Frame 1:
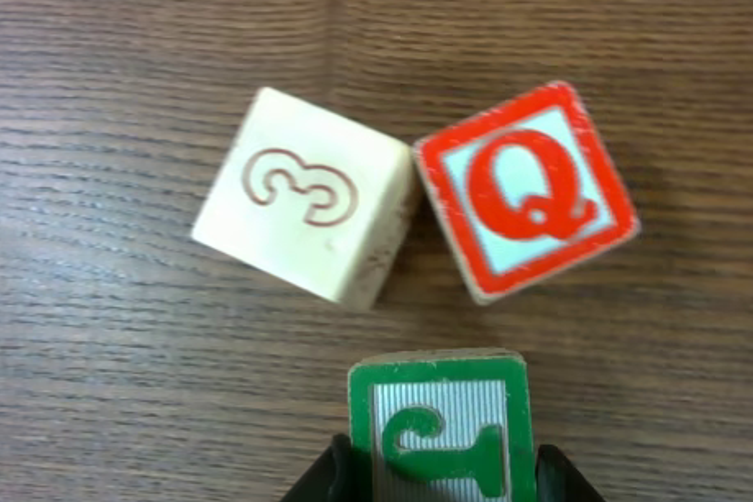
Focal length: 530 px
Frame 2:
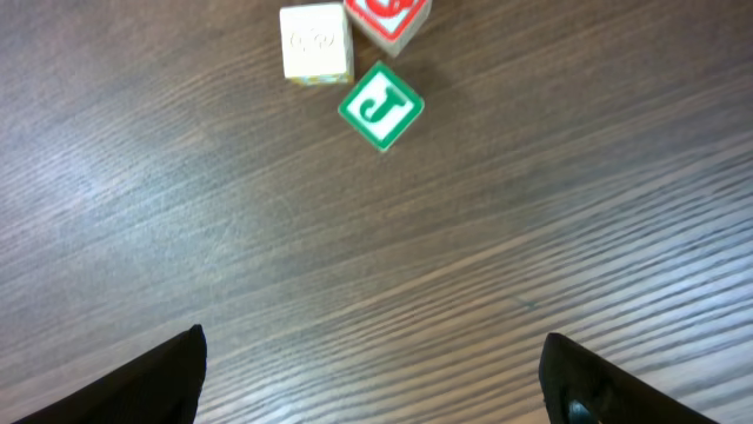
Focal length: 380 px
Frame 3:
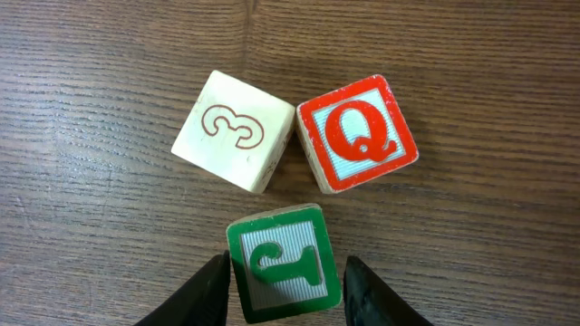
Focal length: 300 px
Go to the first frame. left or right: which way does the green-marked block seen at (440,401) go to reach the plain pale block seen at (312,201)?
left
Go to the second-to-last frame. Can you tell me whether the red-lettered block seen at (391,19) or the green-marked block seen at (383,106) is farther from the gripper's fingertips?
the red-lettered block
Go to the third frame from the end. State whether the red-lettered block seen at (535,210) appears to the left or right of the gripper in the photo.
right
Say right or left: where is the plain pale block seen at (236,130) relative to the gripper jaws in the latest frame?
left
